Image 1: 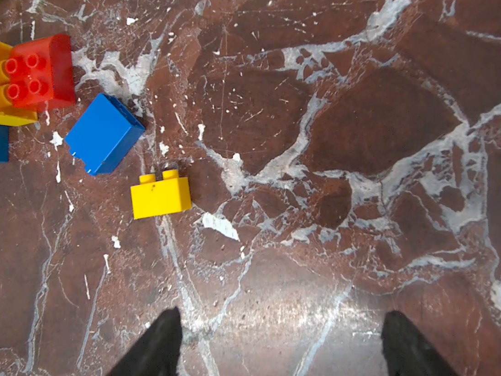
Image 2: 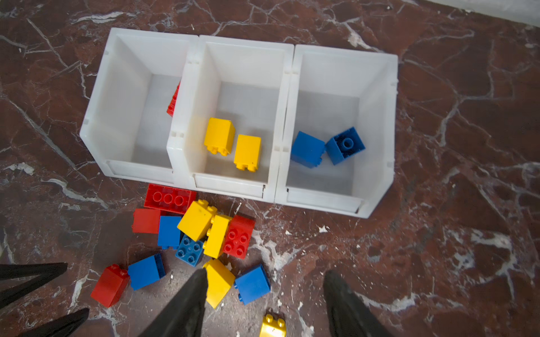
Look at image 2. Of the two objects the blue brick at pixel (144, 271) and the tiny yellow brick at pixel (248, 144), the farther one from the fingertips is the blue brick.
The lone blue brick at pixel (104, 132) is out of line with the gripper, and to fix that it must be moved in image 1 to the right.
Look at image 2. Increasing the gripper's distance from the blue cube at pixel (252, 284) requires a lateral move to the right.
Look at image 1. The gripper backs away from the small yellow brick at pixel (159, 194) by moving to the right.
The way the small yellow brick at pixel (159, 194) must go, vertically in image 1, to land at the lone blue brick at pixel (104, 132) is up.
